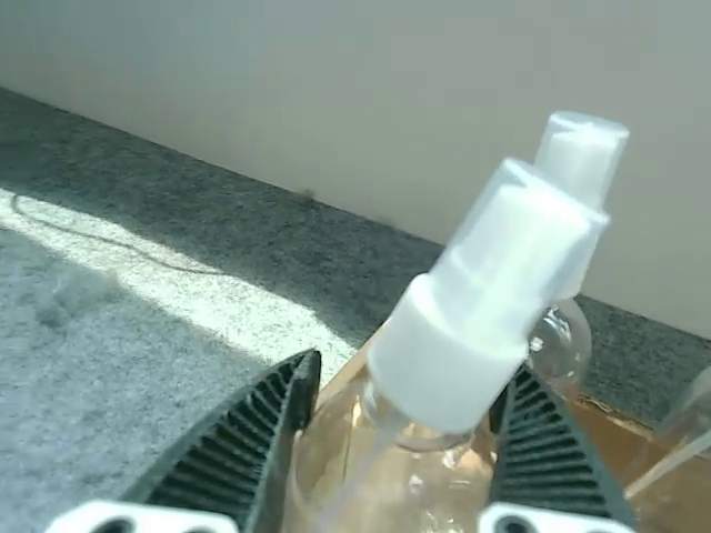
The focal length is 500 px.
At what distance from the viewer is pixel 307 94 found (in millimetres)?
324

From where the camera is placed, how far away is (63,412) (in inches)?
7.74

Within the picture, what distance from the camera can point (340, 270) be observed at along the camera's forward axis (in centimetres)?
29.4

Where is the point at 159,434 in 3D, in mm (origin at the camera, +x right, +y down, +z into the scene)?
(-81, 65, 194)

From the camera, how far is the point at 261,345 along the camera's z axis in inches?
9.38

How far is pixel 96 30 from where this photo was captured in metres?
0.372

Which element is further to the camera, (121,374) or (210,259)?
(210,259)

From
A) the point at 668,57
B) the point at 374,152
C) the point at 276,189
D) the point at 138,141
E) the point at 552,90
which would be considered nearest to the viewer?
the point at 668,57

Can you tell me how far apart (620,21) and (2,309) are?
319 mm

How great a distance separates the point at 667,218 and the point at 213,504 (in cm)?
27.0

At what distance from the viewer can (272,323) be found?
9.90 inches

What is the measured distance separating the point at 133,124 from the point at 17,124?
88 millimetres

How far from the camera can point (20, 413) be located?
19.3 centimetres

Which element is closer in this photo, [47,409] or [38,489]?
[38,489]

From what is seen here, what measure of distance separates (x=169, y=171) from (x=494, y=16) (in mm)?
241

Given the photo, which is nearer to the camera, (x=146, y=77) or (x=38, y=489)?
(x=38, y=489)

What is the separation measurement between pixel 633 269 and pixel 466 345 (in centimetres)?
24.4

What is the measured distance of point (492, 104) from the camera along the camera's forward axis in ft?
0.911

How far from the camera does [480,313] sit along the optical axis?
0.086 metres

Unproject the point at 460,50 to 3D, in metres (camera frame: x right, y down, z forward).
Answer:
(0.050, -0.117, 0.271)

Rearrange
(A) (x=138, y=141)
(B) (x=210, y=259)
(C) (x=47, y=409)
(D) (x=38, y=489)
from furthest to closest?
(A) (x=138, y=141) > (B) (x=210, y=259) > (C) (x=47, y=409) > (D) (x=38, y=489)

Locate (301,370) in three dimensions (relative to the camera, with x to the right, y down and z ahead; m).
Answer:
(-0.015, 0.024, 0.116)

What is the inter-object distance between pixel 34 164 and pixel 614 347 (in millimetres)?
389
